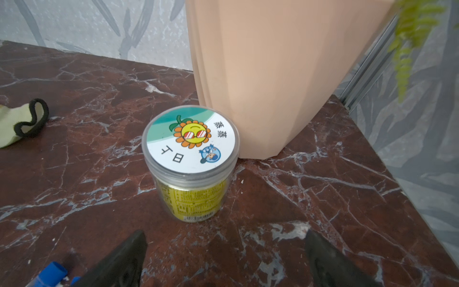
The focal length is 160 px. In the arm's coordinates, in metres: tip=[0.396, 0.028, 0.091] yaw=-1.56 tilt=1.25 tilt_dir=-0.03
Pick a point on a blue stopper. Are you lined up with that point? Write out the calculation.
Blue stopper: pixel (53, 273)
Going straight down, the gripper lands at: (215, 267)
Gap right in the picture ≈ -0.130 m
Gap up in the picture ≈ -0.010 m
Picture right, in the arm's axes = (cos(yaw), sin(yaw)) = (cos(-1.56), sin(-1.56)) = (0.011, -1.000)
Picture up, in the arm's axes = (-sin(yaw), cos(yaw)) = (1.000, 0.011)
Move = gap right * picture right + gap up * picture up = -0.130 * (0.011, -1.000) + (-0.010) * (1.000, 0.011) = (-0.011, 0.130) m
Target = tip + move = (0.396, 0.028) + (-0.011, 0.130) = (0.385, 0.158) m
Distance to move = sqrt((-0.011)^2 + 0.130^2) = 0.130 m
Lined up (within 0.02 m)? 0.130 >= 0.02, so no
